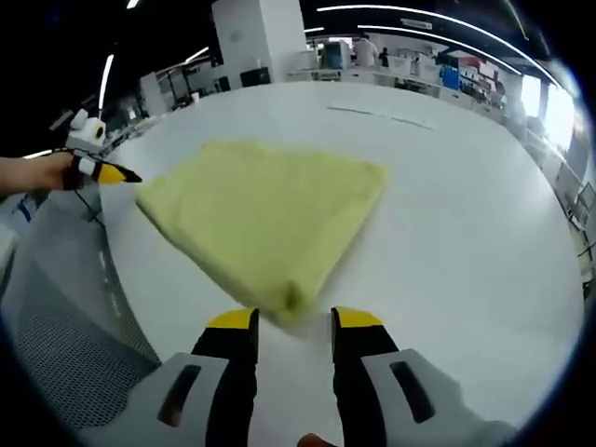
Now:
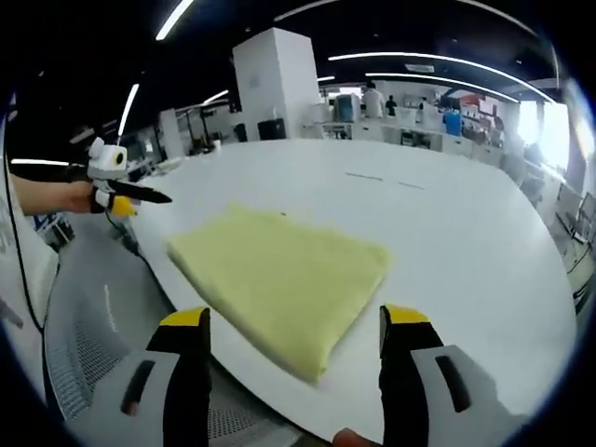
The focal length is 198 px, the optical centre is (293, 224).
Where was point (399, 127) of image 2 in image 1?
[393, 75]
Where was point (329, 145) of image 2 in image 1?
[315, 86]
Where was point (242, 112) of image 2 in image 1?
[224, 64]
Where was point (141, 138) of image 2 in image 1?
[122, 107]
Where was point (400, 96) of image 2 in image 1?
[395, 49]
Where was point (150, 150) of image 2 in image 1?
[133, 116]
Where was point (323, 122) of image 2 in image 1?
[310, 69]
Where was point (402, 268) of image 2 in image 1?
[407, 212]
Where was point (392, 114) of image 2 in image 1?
[385, 64]
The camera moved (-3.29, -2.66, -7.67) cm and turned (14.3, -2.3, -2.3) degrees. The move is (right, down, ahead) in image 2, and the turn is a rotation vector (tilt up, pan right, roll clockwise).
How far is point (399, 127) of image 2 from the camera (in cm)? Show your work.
Match in image 1: (393, 75)
Lens distortion: too large to triangulate
Estimated depth ≈ 190.5 cm
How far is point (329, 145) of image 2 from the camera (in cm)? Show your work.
Match in image 1: (315, 86)
Lens distortion: too large to triangulate
Estimated depth ≈ 101.7 cm
